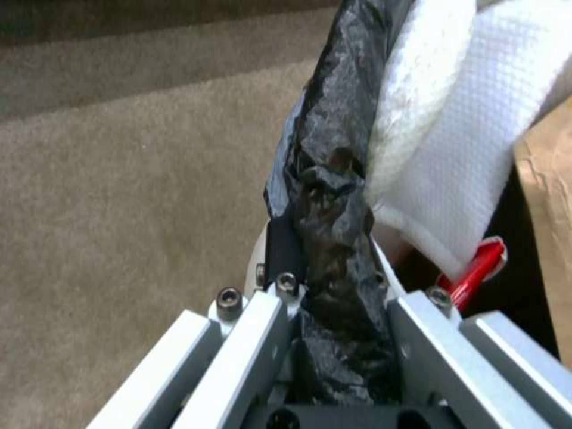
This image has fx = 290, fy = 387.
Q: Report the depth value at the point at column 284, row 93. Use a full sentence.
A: The camera sees the point at column 284, row 93 at a depth of 0.618 m.
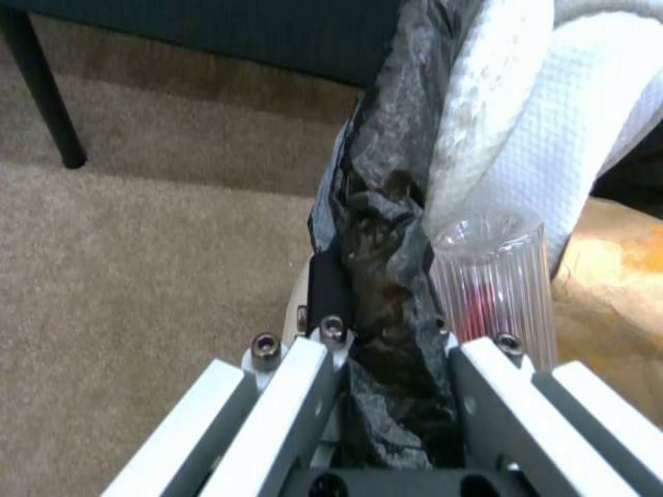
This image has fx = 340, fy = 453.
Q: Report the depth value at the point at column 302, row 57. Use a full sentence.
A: The camera sees the point at column 302, row 57 at a depth of 0.340 m.
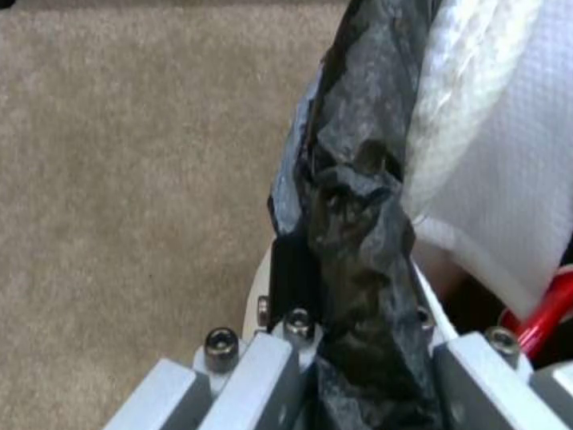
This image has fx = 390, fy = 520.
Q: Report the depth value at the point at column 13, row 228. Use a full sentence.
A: The camera sees the point at column 13, row 228 at a depth of 0.371 m.
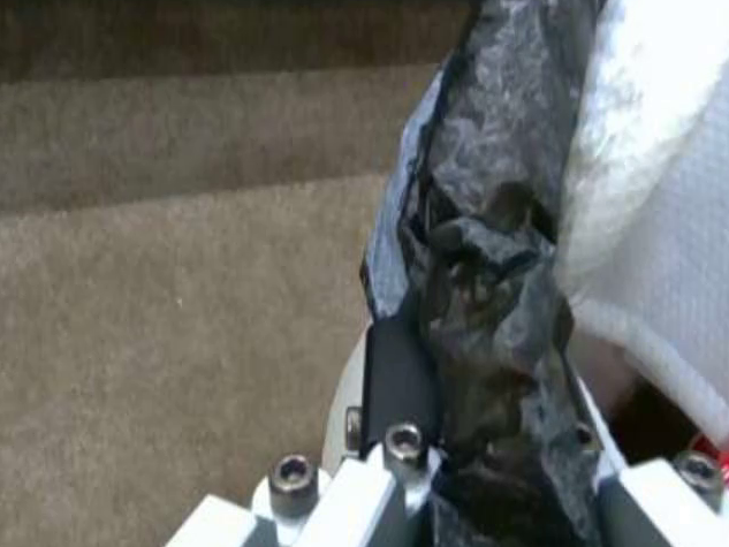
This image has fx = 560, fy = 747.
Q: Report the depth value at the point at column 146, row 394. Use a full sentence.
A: The camera sees the point at column 146, row 394 at a depth of 0.461 m.
